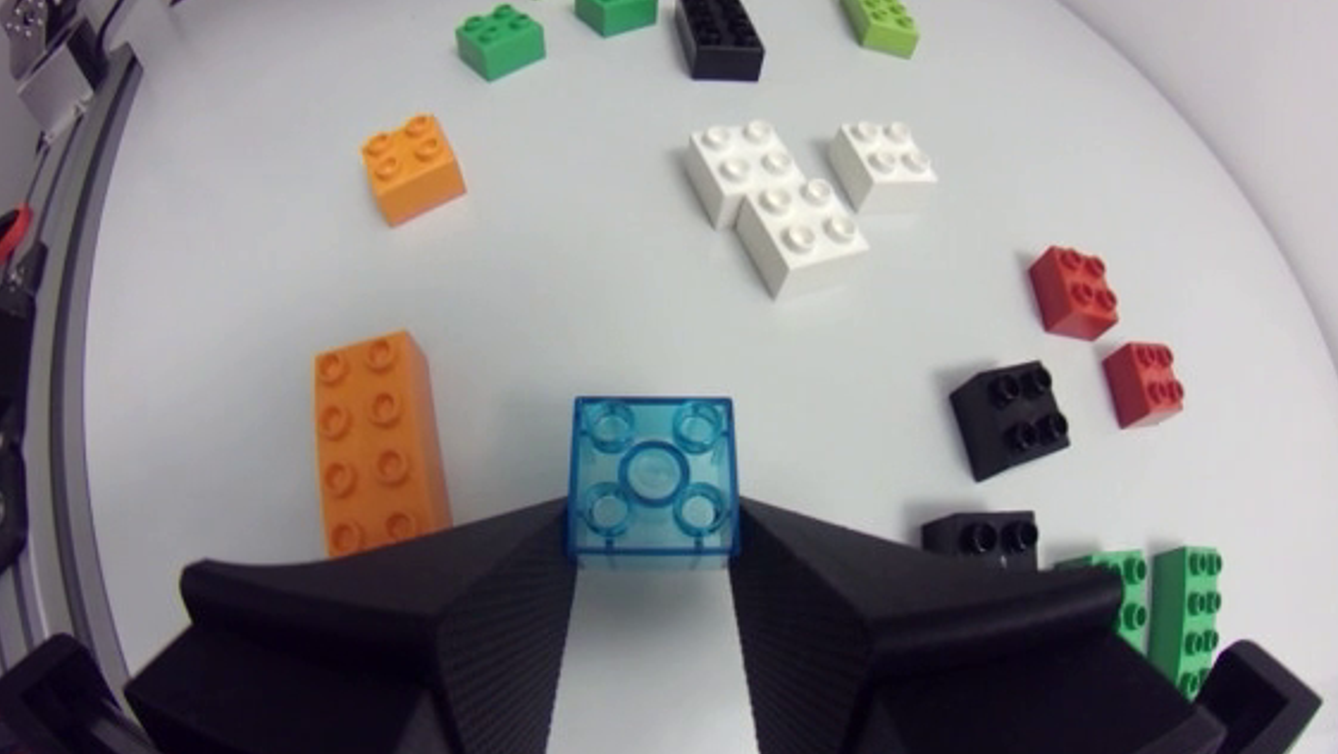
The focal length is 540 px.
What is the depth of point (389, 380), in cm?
13.4
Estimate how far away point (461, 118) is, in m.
0.204
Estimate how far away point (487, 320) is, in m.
0.164
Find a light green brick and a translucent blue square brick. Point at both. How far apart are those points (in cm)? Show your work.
Light green brick: at (869, 1), depth ≈ 24.0 cm
Translucent blue square brick: at (652, 504), depth ≈ 10.3 cm
Gap across the image ≈ 26.2 cm
Depth gap = 24.0 - 10.3 = 13.7 cm
Distance = sqrt(gap across the image^2 + depth gap^2) = sqrt(26.2^2 + 13.7^2) = 29.6 cm
